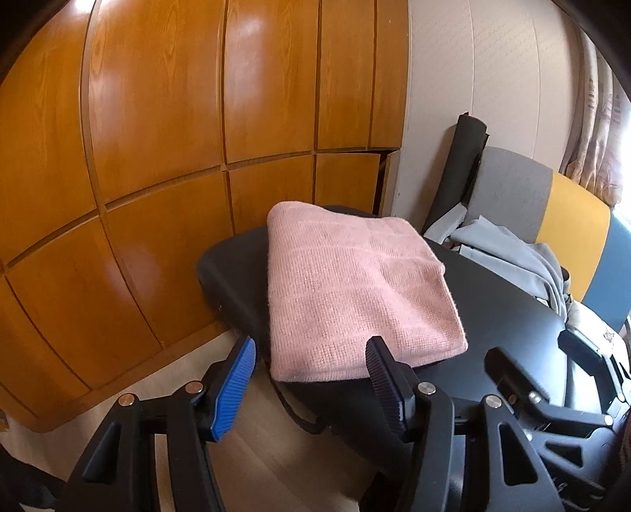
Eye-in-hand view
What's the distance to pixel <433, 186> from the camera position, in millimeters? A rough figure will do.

1256

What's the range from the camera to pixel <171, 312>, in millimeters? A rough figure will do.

741

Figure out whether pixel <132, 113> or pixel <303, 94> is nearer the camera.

pixel <132, 113>

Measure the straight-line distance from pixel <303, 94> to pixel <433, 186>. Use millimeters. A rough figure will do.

957

